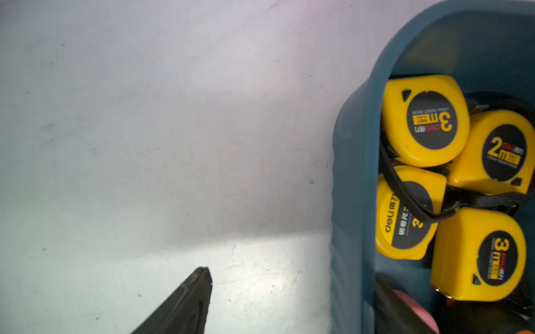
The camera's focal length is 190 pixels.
What direction, left or right, puts the gripper in line with the smaller yellow tape measure at (478, 265)? Reply in plain English.
=> That's right.
Let me know the depth of the smaller yellow tape measure at (478, 265). Reply in plain English.
=> Roughly 0.10 m.
